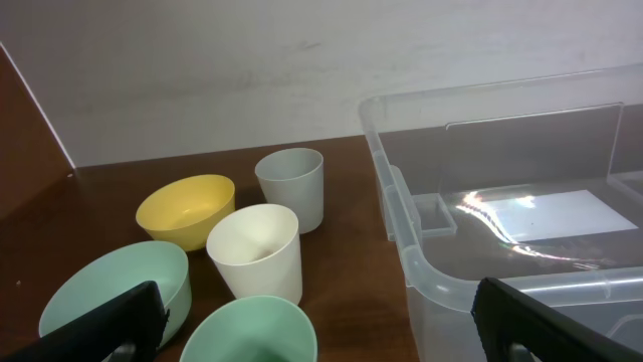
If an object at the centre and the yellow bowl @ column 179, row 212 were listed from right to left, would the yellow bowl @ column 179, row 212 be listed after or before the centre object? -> after
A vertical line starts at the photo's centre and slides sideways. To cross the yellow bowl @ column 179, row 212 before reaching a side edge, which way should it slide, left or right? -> left
